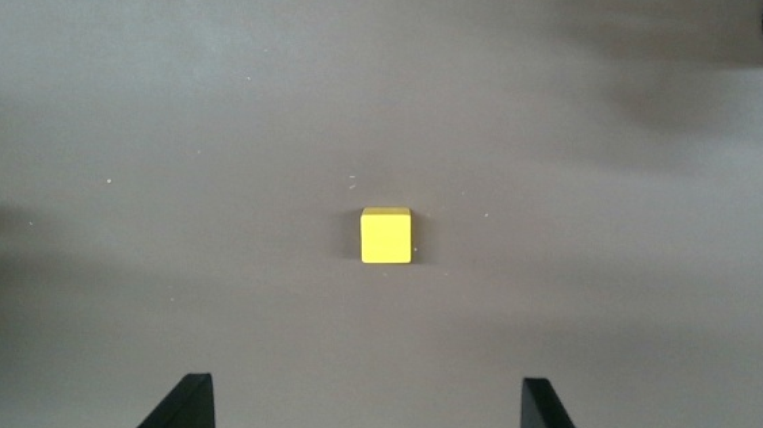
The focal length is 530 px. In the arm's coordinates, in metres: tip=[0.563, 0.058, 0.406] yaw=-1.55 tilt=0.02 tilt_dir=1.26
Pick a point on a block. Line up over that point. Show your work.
Block: pixel (386, 241)
Going straight down, the gripper lands at: (399, 220)
Gap right in the picture ≈ -0.013 m
Gap up in the picture ≈ -0.022 m
Picture right, in the arm's axes = (cos(yaw), sin(yaw)) = (cos(-1.55), sin(-1.55)) = (0.021, -1.000)
Picture up, in the arm's axes = (-sin(yaw), cos(yaw)) = (1.000, 0.021)
Move = gap right × picture right + gap up × picture up = -0.013 × (0.021, -1.000) + (-0.022) × (1.000, 0.021) = (-0.022, 0.013) m
Target = tip + move = (0.563, 0.058) + (-0.022, 0.013) = (0.541, 0.071) m
Length of the move = √((-0.022)² + 0.013²) = 0.026 m
Lined up before the move (within 0.02 m)? 0.026 ≥ 0.02, so no
